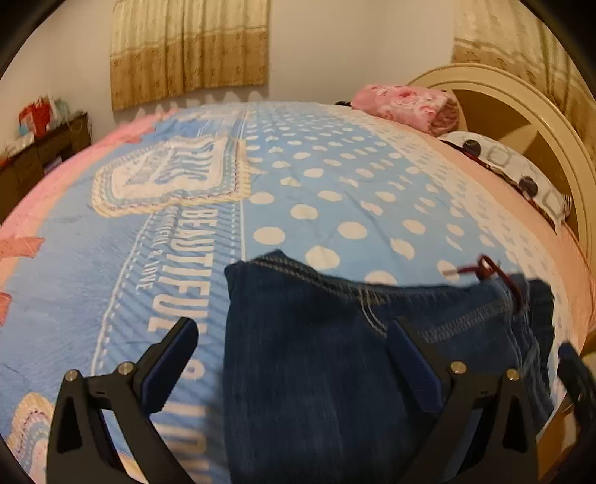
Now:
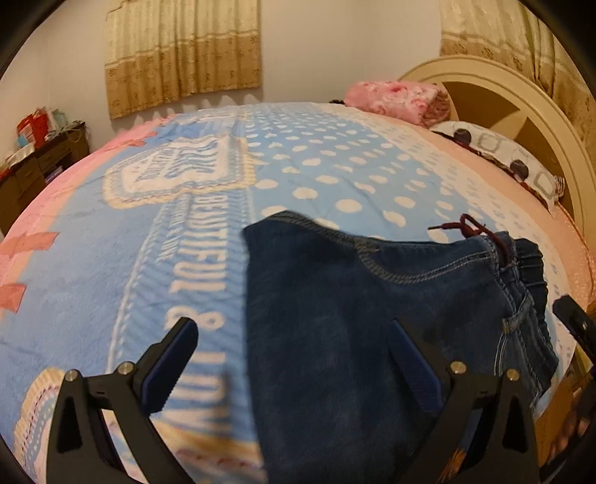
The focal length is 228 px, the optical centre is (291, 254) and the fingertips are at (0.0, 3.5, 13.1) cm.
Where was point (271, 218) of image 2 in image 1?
[259, 262]
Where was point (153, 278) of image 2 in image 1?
[131, 310]
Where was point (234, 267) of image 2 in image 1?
[217, 304]
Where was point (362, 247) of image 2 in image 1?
[366, 298]
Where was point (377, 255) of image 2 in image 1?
[383, 308]
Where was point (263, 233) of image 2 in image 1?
[249, 281]
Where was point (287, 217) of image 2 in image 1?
[277, 264]
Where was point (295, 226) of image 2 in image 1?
[287, 276]
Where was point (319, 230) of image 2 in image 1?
[315, 280]
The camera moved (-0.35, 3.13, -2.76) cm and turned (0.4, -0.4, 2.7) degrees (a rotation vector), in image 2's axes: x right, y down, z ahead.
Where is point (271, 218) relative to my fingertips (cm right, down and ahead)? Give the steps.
Same point in image 1: (259, 262)
Lens distortion: small
Without the rotation = (259, 262) rotated by (-0.4, 0.4, -2.7) degrees = (261, 265)
Shift in y = 265 - 218 = 47 px
Pixels from centre = 265 - 254 = 11 px
Depth = (focal length * move down - pixels from centre * move ahead) / shift = (228 * 3.13 - 11 * (-2.76)) / 47 = (713.64 - (-30.36)) / 47 = 744 / 47 = 15.8 cm
Right of the camera = (x - centre x) * depth / focal length = (271 - 291) * 15.8 / 228 = -1.4 cm
Down from the camera = (y - centre y) * depth / focal length = (218 - 254) * 15.8 / 228 = -2.5 cm
Offset = (right, down, depth) - fingertips = (-1.4, -2.5, 15.8) - (0.0, 3.5, 13.1) = (-1.4, -6.0, 2.7) cm
If I closed now, would that point be between the fingertips? no
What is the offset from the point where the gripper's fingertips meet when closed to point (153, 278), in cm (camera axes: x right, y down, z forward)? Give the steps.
Same point in image 1: (131, 310)
Lens distortion: too large to triangulate
Estimated depth: about 17.8 cm
Right of the camera: about -12.4 cm
Down from the camera: about 2.2 cm
Offset = (right, down, depth) - fingertips = (-12.4, 2.2, 17.8) - (0.0, 3.5, 13.1) = (-12.4, -1.3, 4.7) cm
If I closed now, would that point be between the fingertips? no
